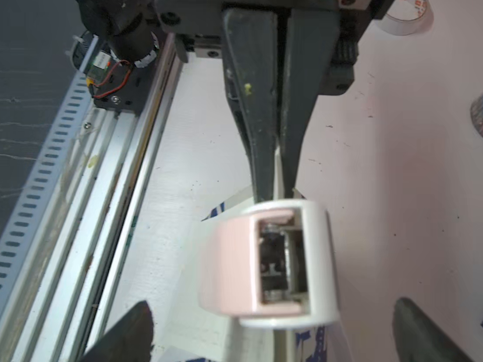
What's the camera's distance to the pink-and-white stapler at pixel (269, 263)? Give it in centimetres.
8 cm
